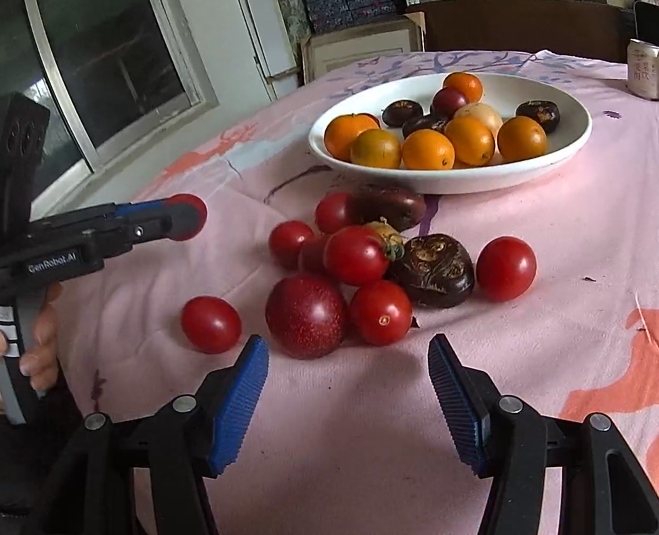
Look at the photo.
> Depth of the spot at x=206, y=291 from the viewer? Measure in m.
About 0.214 m.
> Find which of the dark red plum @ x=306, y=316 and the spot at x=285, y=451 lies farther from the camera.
The dark red plum @ x=306, y=316.
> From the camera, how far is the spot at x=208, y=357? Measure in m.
About 0.165 m.
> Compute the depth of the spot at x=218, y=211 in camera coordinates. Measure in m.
About 0.298 m.
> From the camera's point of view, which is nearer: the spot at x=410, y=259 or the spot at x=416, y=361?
The spot at x=416, y=361.
